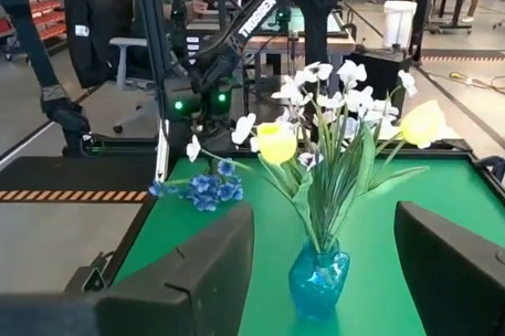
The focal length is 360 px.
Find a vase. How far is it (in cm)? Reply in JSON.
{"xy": [319, 269], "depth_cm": 46.3}
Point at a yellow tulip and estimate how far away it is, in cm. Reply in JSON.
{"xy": [277, 143], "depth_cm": 31.1}
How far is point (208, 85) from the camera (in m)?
0.657
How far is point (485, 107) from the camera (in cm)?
337.6
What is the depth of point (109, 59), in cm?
245.4
